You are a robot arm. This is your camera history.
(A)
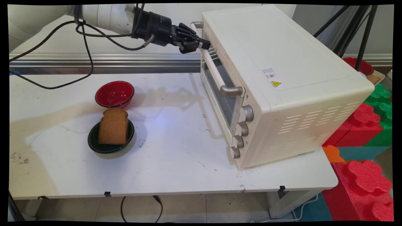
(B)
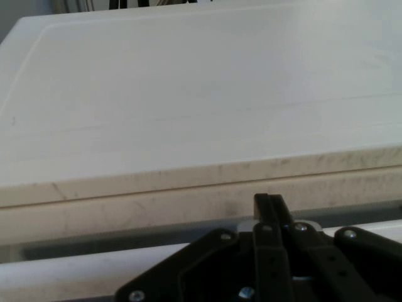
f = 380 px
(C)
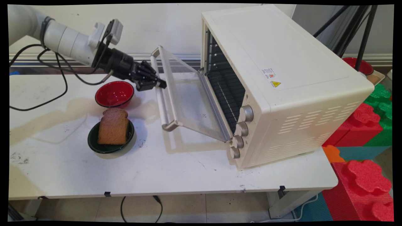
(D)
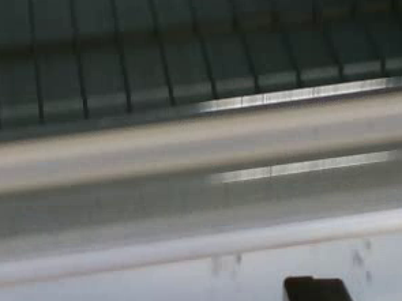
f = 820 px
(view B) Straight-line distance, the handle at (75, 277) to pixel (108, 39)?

10.5 inches.

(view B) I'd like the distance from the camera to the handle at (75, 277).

7.6 inches.

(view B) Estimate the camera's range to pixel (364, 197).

10.0 inches.

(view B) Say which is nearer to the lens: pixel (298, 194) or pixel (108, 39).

Pixel (298, 194).

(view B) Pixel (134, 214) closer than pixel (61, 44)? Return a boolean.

True

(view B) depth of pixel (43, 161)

9.4 inches.

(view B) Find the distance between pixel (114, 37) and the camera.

15.4 inches.

